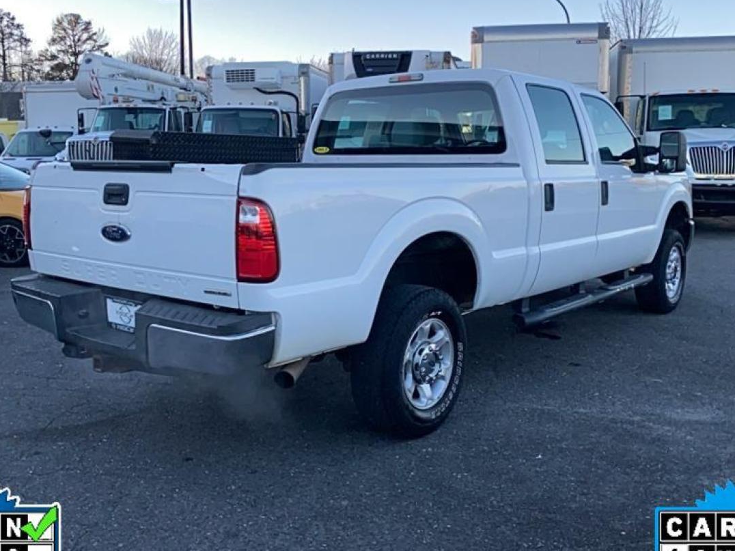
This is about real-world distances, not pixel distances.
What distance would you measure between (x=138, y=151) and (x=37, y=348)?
95.4 inches

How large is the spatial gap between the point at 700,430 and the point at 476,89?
2.54 m

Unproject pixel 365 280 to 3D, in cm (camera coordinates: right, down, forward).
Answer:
(-1, 2, 377)

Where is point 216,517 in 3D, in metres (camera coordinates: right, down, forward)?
(-0.68, 1.09, 3.44)

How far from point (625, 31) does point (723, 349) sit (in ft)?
82.0

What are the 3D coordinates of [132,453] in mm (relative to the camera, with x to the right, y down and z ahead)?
(-1261, 956, 4091)

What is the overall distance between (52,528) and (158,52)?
5481 centimetres

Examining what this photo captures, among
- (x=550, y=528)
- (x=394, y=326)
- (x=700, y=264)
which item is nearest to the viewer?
(x=550, y=528)

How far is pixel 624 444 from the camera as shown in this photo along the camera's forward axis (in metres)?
4.24

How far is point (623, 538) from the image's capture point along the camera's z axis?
3.28 m

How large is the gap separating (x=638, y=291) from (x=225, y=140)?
4363mm

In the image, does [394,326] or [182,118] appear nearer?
[394,326]

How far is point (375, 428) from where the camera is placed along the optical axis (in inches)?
166

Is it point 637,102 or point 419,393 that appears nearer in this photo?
point 419,393

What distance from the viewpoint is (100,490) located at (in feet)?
12.0

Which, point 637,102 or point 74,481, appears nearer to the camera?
point 74,481

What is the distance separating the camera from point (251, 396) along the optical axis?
495 centimetres

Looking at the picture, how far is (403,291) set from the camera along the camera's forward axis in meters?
4.15

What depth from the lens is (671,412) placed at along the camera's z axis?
473cm

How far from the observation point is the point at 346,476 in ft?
12.6

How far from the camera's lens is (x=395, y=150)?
17.7 feet

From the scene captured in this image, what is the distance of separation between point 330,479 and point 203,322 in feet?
3.48

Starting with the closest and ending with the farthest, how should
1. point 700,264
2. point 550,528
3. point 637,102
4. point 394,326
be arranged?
1. point 550,528
2. point 394,326
3. point 700,264
4. point 637,102
